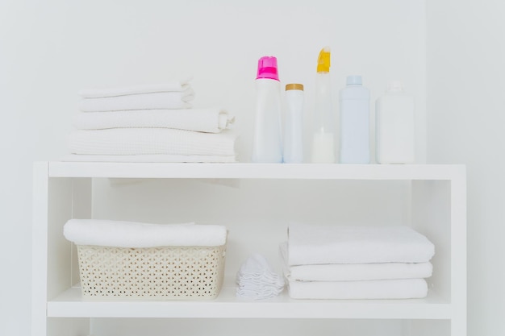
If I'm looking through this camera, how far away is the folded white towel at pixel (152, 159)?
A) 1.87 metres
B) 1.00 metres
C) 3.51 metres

A

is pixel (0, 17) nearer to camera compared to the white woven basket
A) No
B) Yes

A

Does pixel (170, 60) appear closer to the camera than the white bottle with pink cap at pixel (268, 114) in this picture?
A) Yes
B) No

B

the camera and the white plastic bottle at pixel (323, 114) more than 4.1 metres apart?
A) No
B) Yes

A

